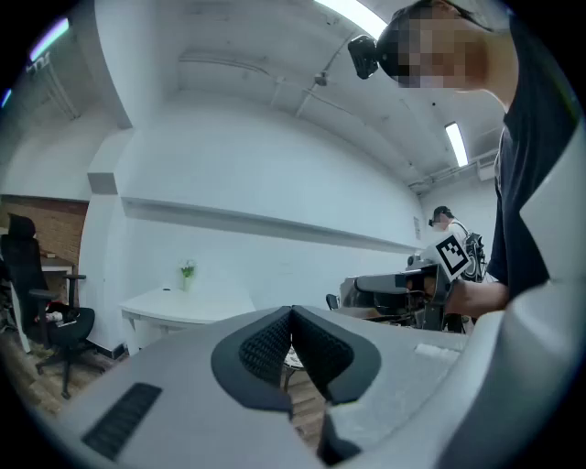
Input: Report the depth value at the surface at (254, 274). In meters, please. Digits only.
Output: 1.309
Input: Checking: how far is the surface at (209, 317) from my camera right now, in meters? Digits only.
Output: 0.632
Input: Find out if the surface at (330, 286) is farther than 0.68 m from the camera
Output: yes
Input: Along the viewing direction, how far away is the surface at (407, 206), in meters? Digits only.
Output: 2.609
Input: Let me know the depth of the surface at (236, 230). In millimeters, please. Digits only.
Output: 1317
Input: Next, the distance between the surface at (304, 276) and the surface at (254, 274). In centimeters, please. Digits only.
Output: 55.7
